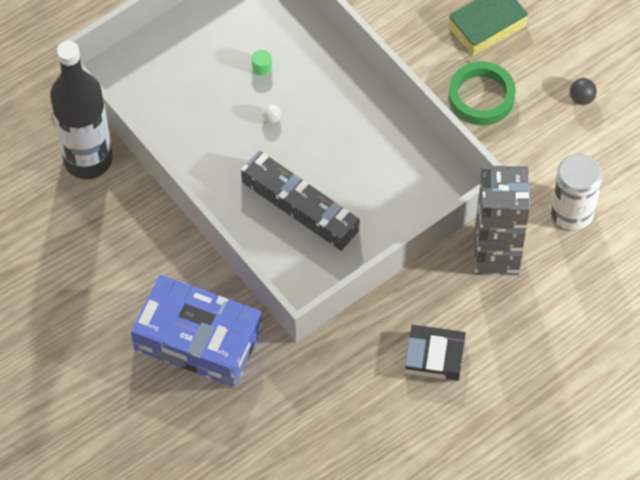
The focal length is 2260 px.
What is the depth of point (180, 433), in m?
3.242
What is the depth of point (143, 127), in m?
3.484
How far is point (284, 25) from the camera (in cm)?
357.4
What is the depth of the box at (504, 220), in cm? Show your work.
Physical size ≈ 7.3 cm
Opposite edges: (476, 217), (526, 223)
Size in pixels = √((526 - 476)² + (223 - 217)²) = 50 px
Depth = focal length × physical size / size in pixels = 2260 × 7.3 / 50 = 330.0 cm
